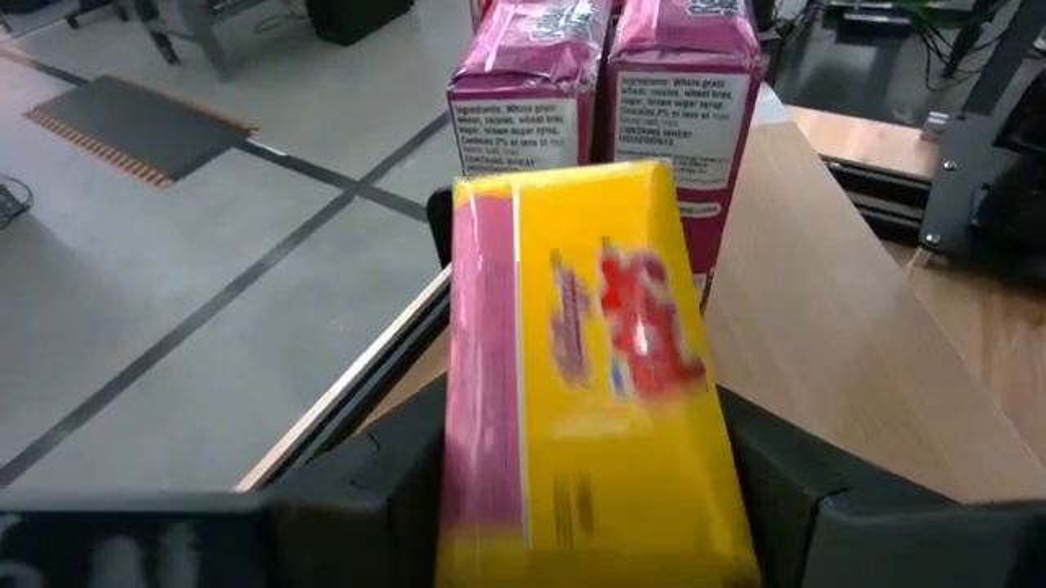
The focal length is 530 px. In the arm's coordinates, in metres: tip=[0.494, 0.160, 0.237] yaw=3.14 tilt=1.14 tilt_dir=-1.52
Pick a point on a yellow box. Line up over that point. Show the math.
Yellow box: at (590, 353)
Spot straight below the gripper: (575, 390)
Error right in the image: about 0.003 m
Error up in the image: about -0.014 m, after correcting for the viewing angle (in raw pixels, the point is above the landing spot)
Image right, in the arm's axes = (cos(yaw), sin(yaw)) = (cos(3.14), sin(3.14)) = (-1.000, 0.002)
Image up, in the arm's axes = (-sin(yaw), cos(yaw)) = (-0.002, -1.000)
Move = error right * image right + error up * image up = 0.003 * (-1.000, 0.002) + (-0.014) * (-0.002, -1.000) = (-0.003, 0.014) m
New position = tip + move = (0.494, 0.160) + (-0.003, 0.014) = (0.491, 0.174) m
Length of the move = sqrt((-0.003)^2 + 0.014^2) = 0.014 m
Lined up before the move (within 0.02 m)? 0.014 < 0.02, so yes
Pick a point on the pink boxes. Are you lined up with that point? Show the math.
Pink boxes: at (618, 97)
Spot straight below the gripper: (575, 390)
Error right in the image: about 0.020 m
Error up in the image: about 0.082 m
Image right, in the arm's axes = (cos(yaw), sin(yaw)) = (cos(3.14), sin(3.14)) = (-1.000, 0.002)
Image up, in the arm's axes = (-sin(yaw), cos(yaw)) = (-0.002, -1.000)
Move = error right * image right + error up * image up = 0.020 * (-1.000, 0.002) + 0.082 * (-0.002, -1.000) = (-0.020, -0.082) m
New position = tip + move = (0.494, 0.160) + (-0.020, -0.082) = (0.474, 0.078) m
Length of the move = sqrt((-0.020)^2 + (-0.082)^2) = 0.084 m
Lined up (within 0.02 m)? 0.084 >= 0.02, so no
